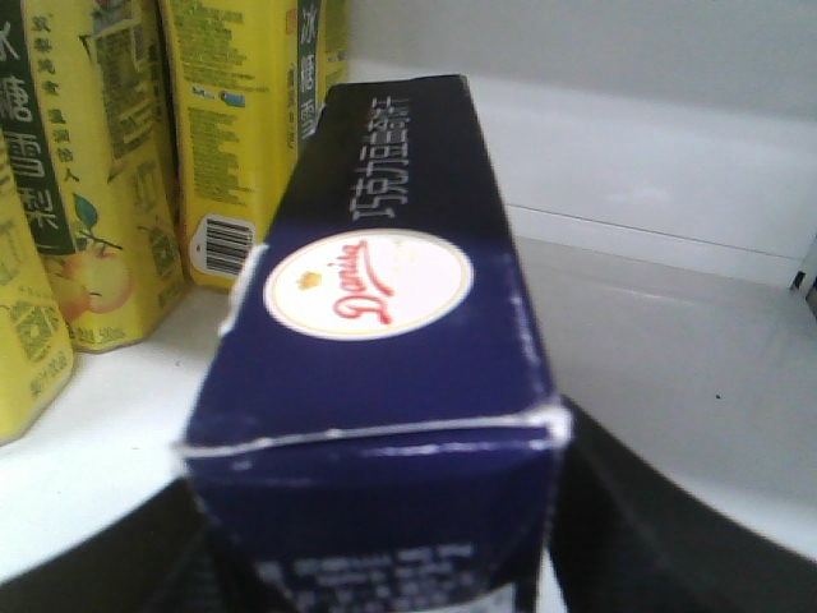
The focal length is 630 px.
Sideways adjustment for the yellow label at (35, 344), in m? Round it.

I'd say 0.13 meters to the left.

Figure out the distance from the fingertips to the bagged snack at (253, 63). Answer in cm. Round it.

The gap is 19 centimeters.

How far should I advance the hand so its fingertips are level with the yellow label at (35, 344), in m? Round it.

That'd be 0.10 meters.

